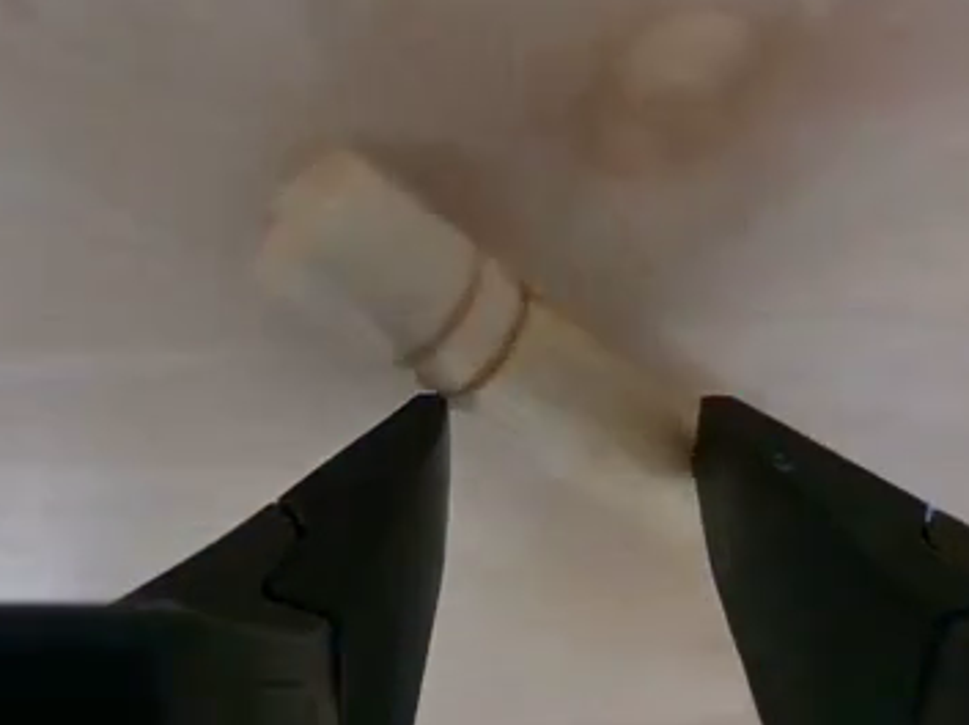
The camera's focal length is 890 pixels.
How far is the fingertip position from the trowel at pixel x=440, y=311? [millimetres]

The fingertips are 22 millimetres from the trowel at pixel x=440, y=311.

